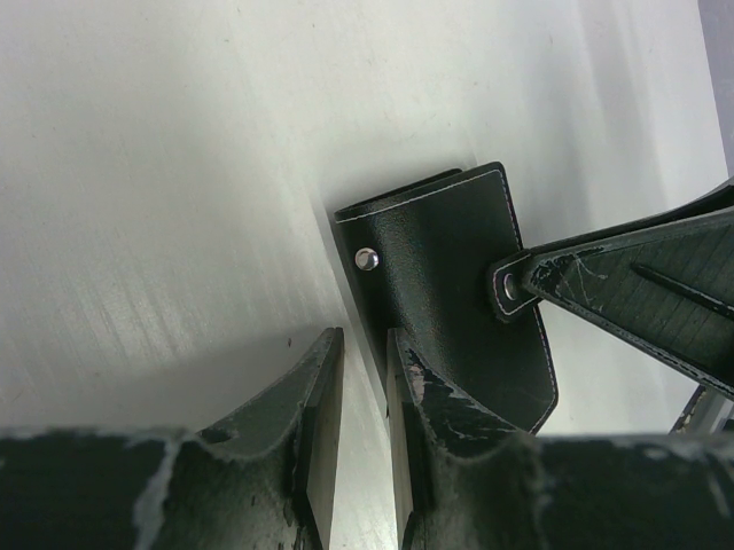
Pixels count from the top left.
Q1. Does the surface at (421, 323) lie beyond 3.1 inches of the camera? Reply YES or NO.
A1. YES.

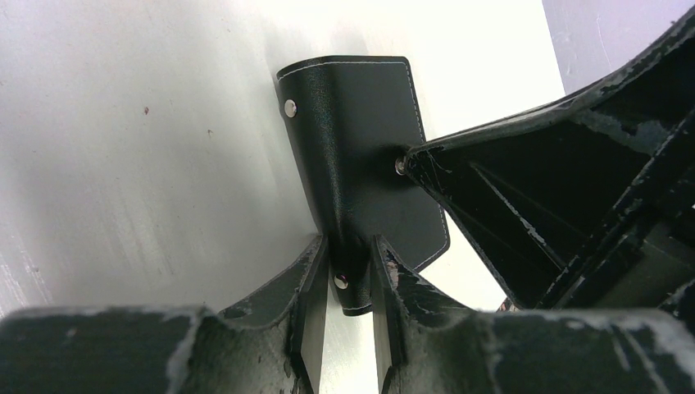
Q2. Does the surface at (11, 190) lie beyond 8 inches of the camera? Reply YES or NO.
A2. NO.

